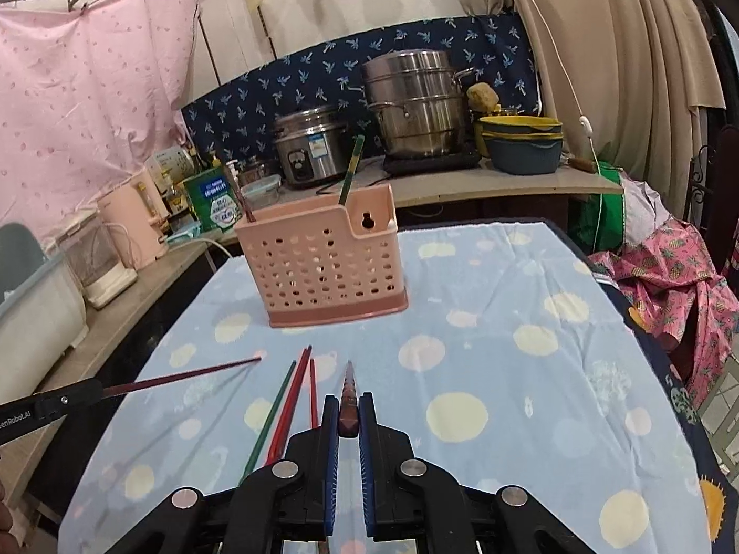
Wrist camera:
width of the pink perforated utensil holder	0.18 metres.
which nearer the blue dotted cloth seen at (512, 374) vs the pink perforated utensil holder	The blue dotted cloth.
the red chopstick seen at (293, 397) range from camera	0.32 metres.
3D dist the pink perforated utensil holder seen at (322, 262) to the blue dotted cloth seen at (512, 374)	0.23 metres.
